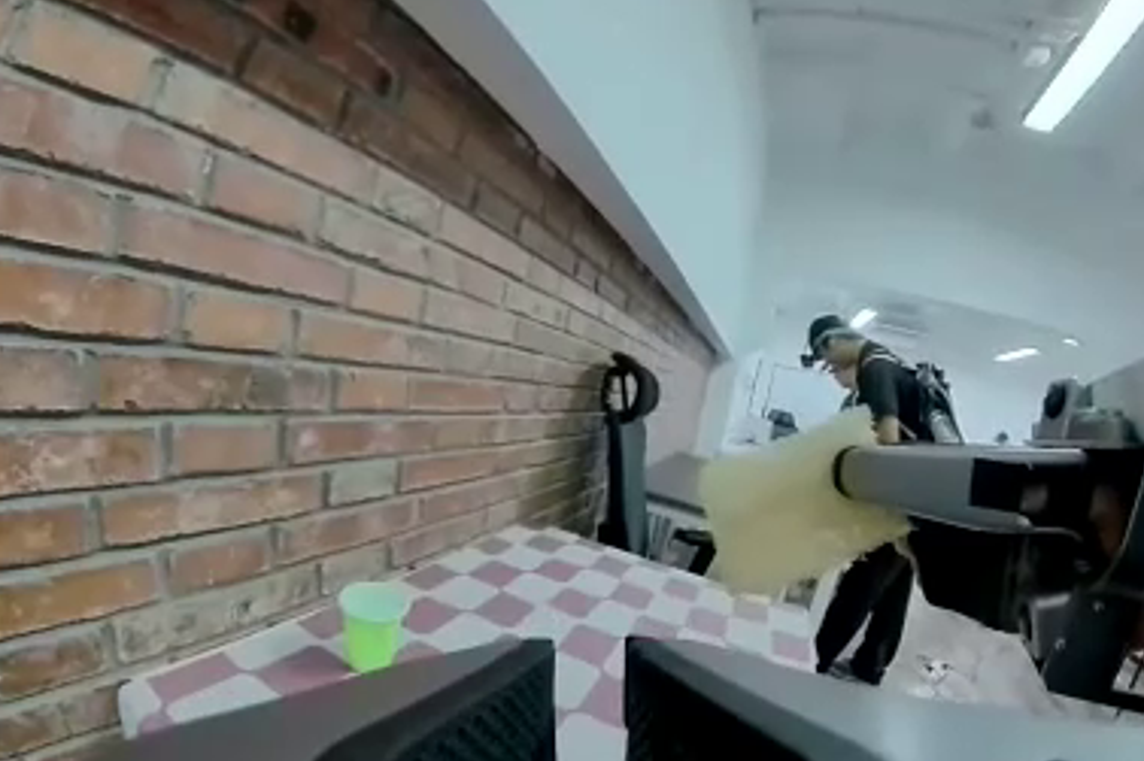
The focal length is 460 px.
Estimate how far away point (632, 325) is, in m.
1.431
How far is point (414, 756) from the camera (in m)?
0.062
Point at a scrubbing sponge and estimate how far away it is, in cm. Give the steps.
Pixel: (784, 522)
Edge pixels: (772, 444), (819, 576)
Apparent size = √((819 - 772)² + (576 - 444)²) = 140 px
Real size ≈ 6.5 cm
Depth = focal length · real size / apparent size = 460 · 6.5 / 140 = 21.4 cm
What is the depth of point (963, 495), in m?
0.153
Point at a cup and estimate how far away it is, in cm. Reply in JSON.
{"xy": [371, 604], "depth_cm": 43.5}
